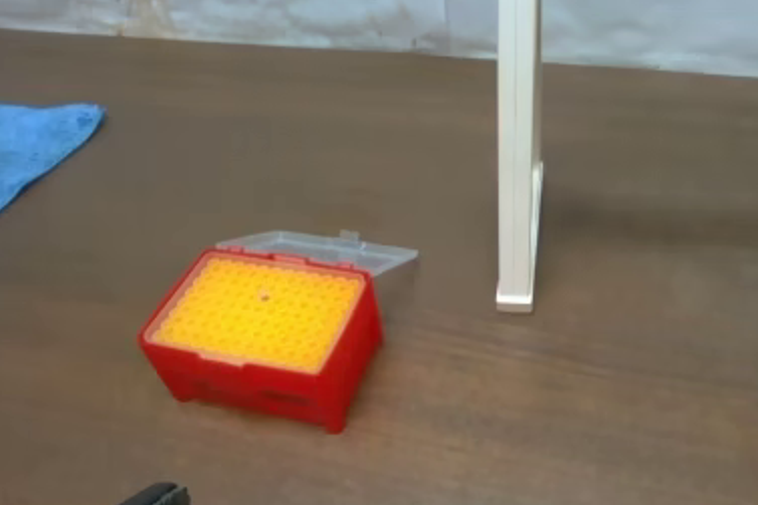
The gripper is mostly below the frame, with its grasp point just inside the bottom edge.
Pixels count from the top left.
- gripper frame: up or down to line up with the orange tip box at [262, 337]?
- down
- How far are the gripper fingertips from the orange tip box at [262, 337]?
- 313 mm
